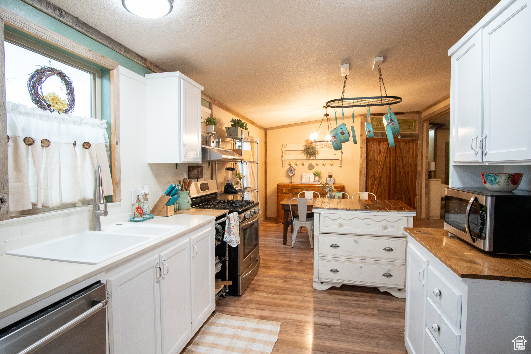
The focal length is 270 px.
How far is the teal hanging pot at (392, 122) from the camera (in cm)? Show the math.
Opposite edges: (388, 106), (399, 138)
Actual size ≈ 34.1 cm
Apparent size = √((399 − 388)² + (138 − 106)²) = 34 px
Distance = focal length × actual size / apparent size = 270 × 34.1 / 34 = 270.8 cm
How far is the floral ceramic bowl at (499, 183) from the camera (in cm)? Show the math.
Opposite edges: (481, 178), (521, 179)
Actual size ≈ 22.3 cm
Apparent size = √((521 − 481)² + (179 − 178)²) = 40 px
Distance = focal length × actual size / apparent size = 270 × 22.3 / 40 = 150.5 cm
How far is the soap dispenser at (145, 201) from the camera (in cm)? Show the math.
Opposite edges: (144, 185), (146, 215)
Actual size ≈ 25.8 cm
Apparent size = √((146 − 144)² + (215 − 185)²) = 30 px
Distance = focal length × actual size / apparent size = 270 × 25.8 / 30 = 232.2 cm
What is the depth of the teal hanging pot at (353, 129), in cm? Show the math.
Opposite edges: (352, 111), (355, 143)
Actual size ≈ 37.4 cm
Apparent size = √((355 − 352)² + (143 − 111)²) = 32 px
Distance = focal length × actual size / apparent size = 270 × 37.4 / 32 = 315.6 cm
